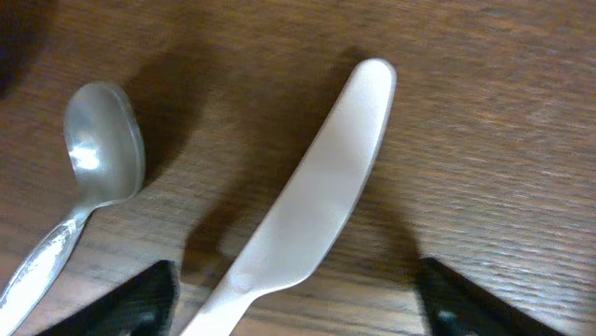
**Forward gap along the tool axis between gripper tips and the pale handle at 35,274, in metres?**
Approximately 0.006 metres.

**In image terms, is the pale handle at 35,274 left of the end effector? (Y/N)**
Y.

